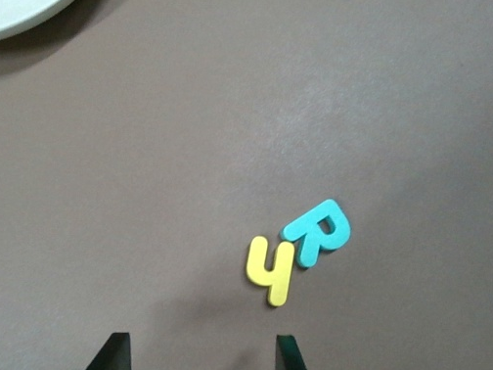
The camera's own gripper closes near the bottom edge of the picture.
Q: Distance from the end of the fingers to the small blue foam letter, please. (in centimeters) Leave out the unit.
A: 8.6
